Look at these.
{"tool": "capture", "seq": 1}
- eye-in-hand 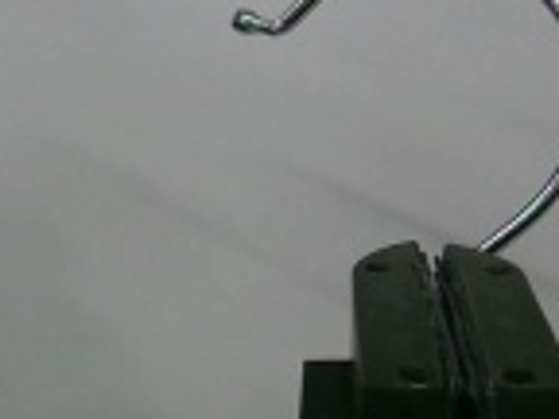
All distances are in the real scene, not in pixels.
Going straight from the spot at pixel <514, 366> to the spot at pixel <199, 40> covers 15.5 centimeters.
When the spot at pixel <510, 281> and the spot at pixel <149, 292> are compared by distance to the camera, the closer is the spot at pixel <510, 281>.
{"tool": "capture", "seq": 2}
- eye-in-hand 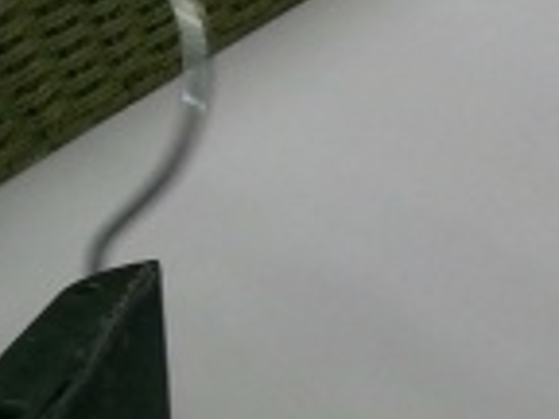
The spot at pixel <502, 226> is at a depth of 31.6 centimeters.
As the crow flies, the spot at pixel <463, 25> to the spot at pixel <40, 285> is 24.5 centimeters.
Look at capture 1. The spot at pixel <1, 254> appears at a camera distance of 19.0 centimeters.
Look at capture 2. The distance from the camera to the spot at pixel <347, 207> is 34.5 centimeters.
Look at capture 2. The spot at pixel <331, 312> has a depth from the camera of 30.2 centimeters.
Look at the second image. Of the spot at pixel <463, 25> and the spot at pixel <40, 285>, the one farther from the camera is the spot at pixel <463, 25>.
